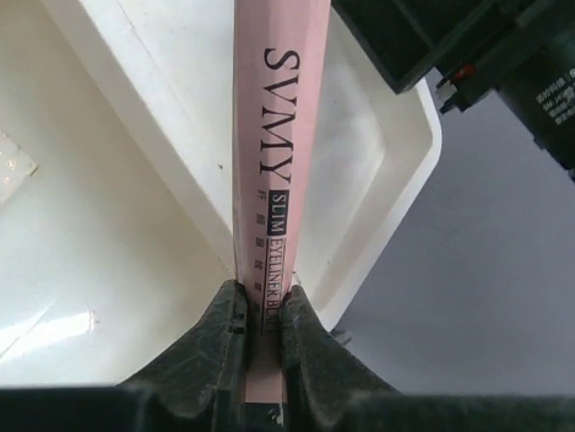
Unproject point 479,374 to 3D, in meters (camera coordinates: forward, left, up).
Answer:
(0.696, -0.253, -0.209)

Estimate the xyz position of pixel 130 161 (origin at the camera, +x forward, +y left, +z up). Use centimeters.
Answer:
(30.3, 9.0, 3.1)

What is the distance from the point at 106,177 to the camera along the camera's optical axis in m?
0.29

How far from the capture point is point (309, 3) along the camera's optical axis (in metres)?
0.08

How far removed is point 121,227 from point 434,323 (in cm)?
53.3

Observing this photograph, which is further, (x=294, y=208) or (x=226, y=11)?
(x=226, y=11)

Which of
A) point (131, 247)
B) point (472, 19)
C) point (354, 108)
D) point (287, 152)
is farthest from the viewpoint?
point (354, 108)

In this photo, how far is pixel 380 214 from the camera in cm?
36.0

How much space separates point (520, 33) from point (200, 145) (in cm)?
13.9

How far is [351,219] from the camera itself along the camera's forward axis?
36.1 cm

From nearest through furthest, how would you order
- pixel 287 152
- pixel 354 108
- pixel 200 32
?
pixel 287 152 < pixel 200 32 < pixel 354 108

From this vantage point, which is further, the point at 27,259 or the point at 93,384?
the point at 93,384

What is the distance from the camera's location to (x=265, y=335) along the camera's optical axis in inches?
4.99

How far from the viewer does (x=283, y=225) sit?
11.0 centimetres

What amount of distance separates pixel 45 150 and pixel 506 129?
534mm

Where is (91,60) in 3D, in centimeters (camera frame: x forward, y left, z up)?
(21.0, 7.8, 6.2)

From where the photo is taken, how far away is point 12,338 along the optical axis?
252 millimetres

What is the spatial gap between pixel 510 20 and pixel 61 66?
212 millimetres

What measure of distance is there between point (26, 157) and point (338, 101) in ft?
0.64

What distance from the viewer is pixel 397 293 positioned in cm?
73.8

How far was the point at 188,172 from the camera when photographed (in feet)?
0.76

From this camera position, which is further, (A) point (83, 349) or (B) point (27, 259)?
(A) point (83, 349)

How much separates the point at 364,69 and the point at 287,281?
280 millimetres
